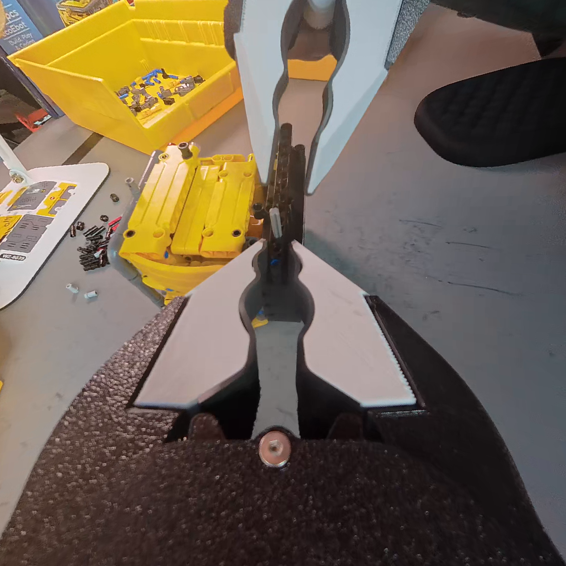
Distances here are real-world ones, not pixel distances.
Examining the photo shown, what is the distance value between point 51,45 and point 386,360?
0.63m

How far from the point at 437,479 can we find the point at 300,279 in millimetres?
69

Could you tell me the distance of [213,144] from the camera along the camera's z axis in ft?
1.17

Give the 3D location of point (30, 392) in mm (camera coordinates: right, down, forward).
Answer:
(-195, 83, 219)

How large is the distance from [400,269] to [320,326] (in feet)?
0.50

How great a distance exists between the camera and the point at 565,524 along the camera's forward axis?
0.13 meters

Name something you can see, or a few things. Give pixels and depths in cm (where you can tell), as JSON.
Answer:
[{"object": "sticker sheet", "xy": [5, 213], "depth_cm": 33.4}, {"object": "yellow bin", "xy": [70, 84]}, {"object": "black holed beam", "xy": [287, 163], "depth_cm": 16.5}, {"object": "small grey pin", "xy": [275, 222], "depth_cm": 13.7}]

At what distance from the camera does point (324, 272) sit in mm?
109

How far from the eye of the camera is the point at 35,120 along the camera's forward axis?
5.248 feet

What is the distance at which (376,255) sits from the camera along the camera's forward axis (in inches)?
8.84

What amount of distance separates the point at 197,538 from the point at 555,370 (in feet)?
0.68

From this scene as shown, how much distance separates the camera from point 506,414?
0.513 feet

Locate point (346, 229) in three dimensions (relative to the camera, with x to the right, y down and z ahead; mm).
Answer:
(56, -48, 244)

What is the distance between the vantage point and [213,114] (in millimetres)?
368

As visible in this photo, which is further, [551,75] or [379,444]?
[551,75]

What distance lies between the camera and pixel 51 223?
32.3 centimetres

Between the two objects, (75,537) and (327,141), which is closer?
(75,537)
